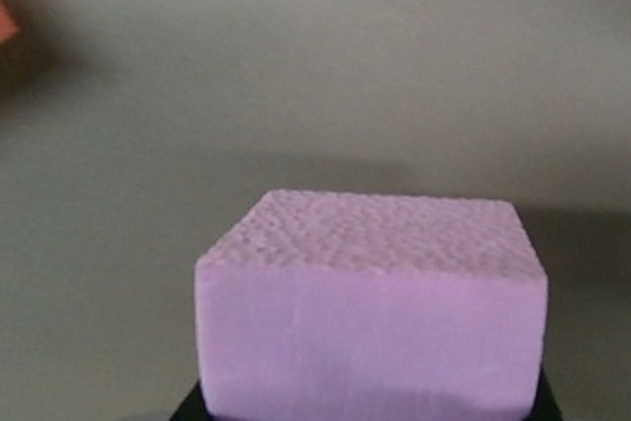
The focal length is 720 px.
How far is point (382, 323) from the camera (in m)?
0.12
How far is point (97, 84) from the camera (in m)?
0.25
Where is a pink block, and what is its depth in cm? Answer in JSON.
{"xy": [371, 325], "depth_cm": 11.6}
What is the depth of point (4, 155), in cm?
25.9
